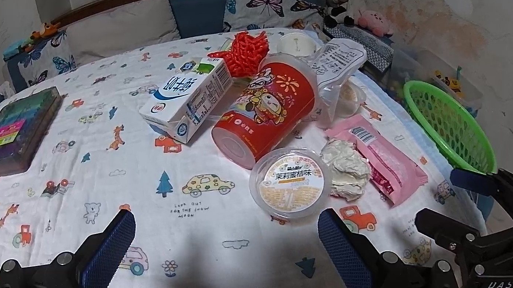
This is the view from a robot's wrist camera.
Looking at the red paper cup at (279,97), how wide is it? I'd say 0.063 m.
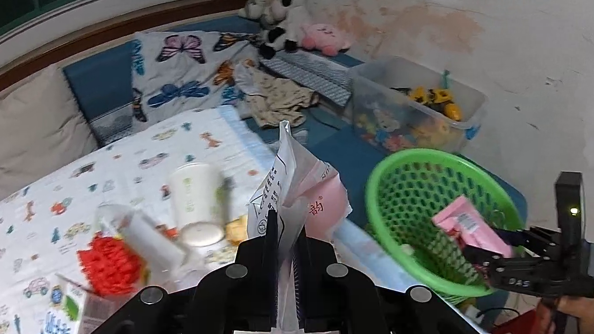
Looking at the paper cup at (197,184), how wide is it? I'd say 0.059 m.
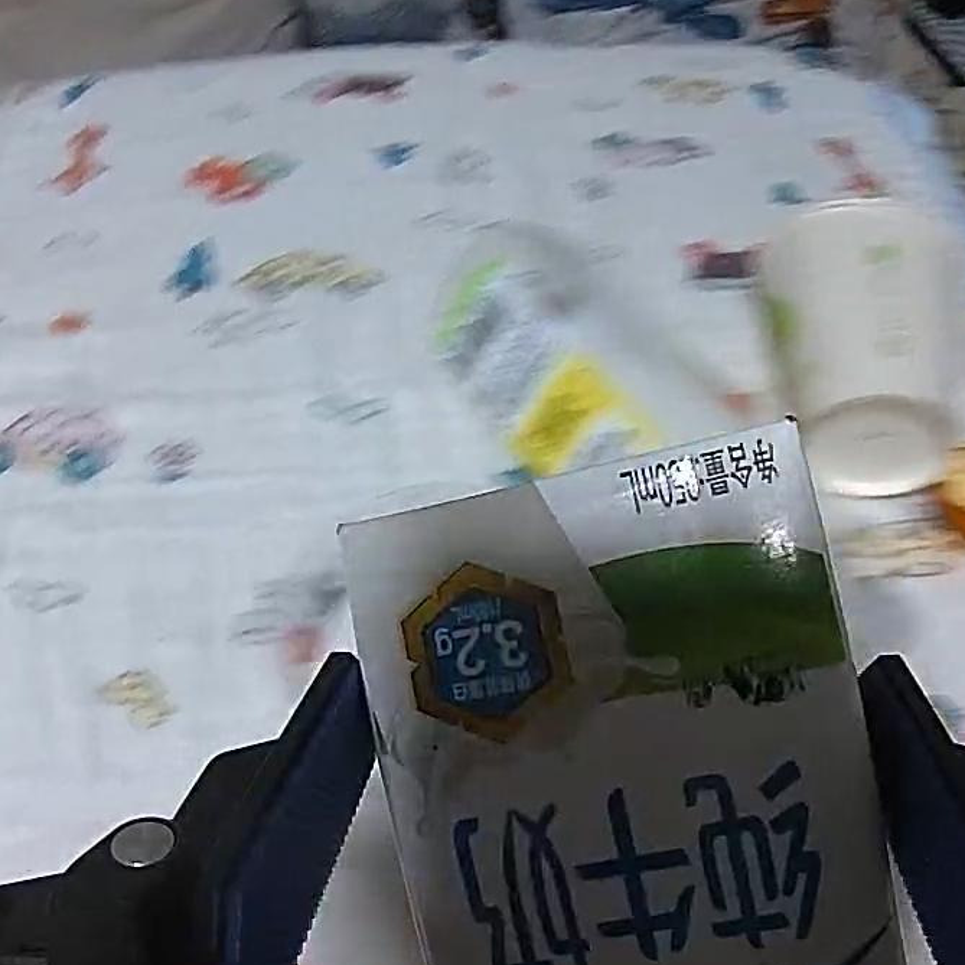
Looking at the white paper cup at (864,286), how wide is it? I'd say 0.060 m.
